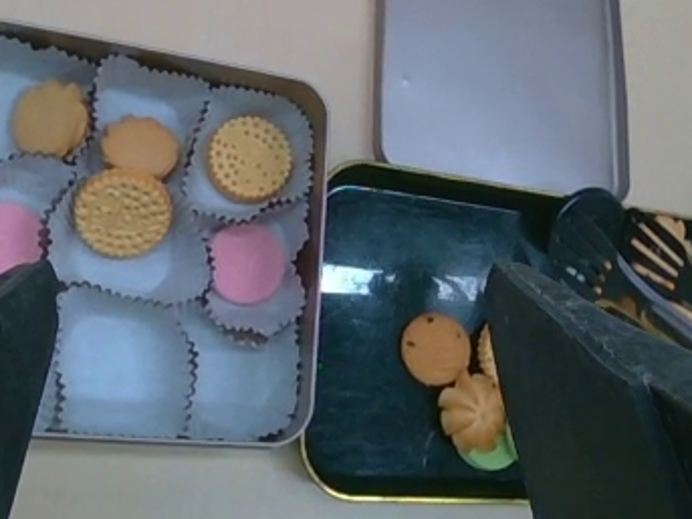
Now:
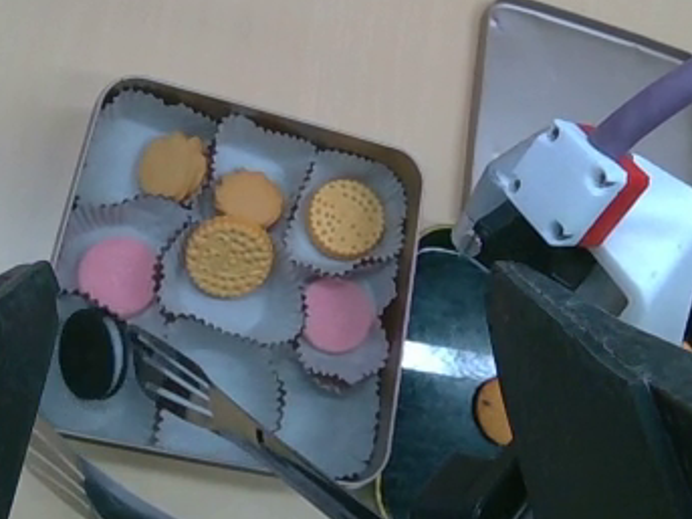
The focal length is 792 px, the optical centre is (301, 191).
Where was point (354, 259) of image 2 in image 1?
[261, 202]
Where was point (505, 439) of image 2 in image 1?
[436, 381]
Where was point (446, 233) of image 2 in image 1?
[359, 169]
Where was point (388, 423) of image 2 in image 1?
[310, 374]
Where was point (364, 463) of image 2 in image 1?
[288, 417]
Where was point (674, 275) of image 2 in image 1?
moved
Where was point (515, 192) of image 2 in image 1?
moved
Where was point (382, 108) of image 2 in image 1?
[280, 36]
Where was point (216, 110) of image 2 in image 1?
[93, 51]
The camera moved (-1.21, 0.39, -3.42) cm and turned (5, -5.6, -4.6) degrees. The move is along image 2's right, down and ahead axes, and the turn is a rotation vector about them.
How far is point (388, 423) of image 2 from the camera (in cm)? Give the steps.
Same point in image 1: (310, 374)
Lens distortion: small
With the camera's turn undone = (310, 374) rotated by (-5, 5.6, 4.6) degrees = (371, 453)
Shift in y = 453 - 423 = 30 px
Pixels from centre = 453 - 191 = 262 px
Depth = (focal length × move down - pixels from centre × move ahead) / shift = (792 × 0.39 - 262 × (-3.42)) / 30 = (308.88 - (-896.04)) / 30 = 1204.92 / 30 = 40.2 cm
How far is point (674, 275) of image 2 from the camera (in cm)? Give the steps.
Same point in image 1: it moved, so can't triangulate
Estimated depth ≈ 15.4 cm
